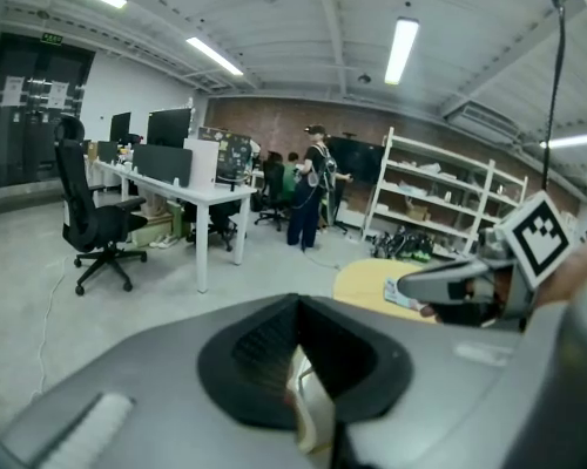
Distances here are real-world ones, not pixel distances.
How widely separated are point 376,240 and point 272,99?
3700 millimetres

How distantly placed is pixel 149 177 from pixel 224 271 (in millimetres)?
1020

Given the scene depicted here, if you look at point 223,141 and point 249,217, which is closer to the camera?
point 223,141

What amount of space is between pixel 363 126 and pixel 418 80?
135.7cm

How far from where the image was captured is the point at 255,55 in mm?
2099

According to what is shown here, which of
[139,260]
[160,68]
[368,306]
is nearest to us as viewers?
[368,306]

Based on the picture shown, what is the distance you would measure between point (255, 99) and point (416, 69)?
134.88 inches

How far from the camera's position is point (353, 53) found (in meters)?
1.666

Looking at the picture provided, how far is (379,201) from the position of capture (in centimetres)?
321.3

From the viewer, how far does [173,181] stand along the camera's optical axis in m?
1.017

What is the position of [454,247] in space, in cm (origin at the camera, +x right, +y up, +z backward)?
(330.4, -40.0, -291.9)

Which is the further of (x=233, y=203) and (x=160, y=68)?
(x=160, y=68)

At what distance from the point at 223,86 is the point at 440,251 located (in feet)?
19.622

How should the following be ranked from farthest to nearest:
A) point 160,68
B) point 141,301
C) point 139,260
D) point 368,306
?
point 160,68 → point 139,260 → point 141,301 → point 368,306

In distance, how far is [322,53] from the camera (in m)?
1.839

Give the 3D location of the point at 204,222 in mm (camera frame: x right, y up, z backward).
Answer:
(-568, 67, -1065)

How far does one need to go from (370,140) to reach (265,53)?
2541mm

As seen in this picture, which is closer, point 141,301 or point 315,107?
point 141,301

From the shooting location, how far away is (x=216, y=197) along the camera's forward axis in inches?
41.36

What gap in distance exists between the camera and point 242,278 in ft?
5.089

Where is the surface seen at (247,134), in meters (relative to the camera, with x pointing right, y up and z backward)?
(-1.121, 2.356, -3.692)

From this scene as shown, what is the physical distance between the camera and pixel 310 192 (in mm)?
2115

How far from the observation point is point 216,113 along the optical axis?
3.755m
